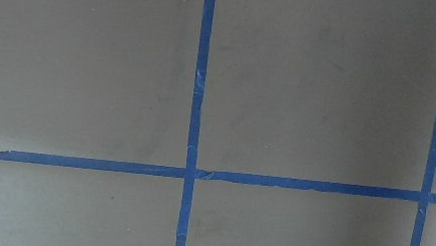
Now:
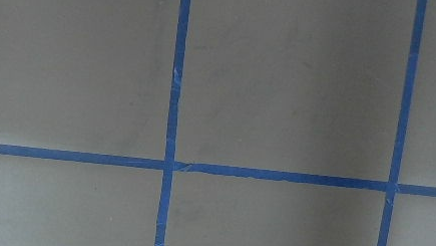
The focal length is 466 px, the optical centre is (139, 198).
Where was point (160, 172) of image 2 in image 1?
[181, 180]
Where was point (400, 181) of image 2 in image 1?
[433, 190]
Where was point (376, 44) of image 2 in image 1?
[412, 46]
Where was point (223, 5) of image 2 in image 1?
[249, 3]
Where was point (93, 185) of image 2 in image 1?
[110, 194]
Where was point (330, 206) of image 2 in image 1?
[359, 216]
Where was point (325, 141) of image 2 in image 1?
[355, 148]
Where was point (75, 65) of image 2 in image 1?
[92, 67]
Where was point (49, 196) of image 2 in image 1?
[64, 205]
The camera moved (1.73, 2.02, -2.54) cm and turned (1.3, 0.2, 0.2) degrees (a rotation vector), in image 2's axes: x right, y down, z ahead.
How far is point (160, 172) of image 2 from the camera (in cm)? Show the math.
Same point in image 1: (181, 180)
Lens distortion: small
With the camera's turn undone = (181, 180) rotated by (-1.3, -0.2, -0.2) degrees = (179, 190)
Disparity in x = 179 − 160 = 19 px
Pixels from centre = 179 − 139 = 40 px
Depth = (focal length × move right − pixels from centre × move ahead) / disparity = (466 × 1.73 − 40 × (-2.54)) / 19 = (806.18 − (-101.6)) / 19 = 907.78 / 19 = 47.8 cm
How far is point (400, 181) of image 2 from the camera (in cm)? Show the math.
Same point in image 1: (433, 190)
Lens distortion: small
With the camera's turn undone = (433, 190) rotated by (-1.3, -0.2, -0.2) degrees = (431, 200)
Disparity in x = 431 − 400 = 31 px
Pixels from centre = 431 − 139 = 292 px
Depth = (focal length × move right − pixels from centre × move ahead) / disparity = (466 × 1.73 − 292 × (-2.54)) / 31 = (806.18 − (-741.68)) / 31 = 1547.86 / 31 = 49.9 cm
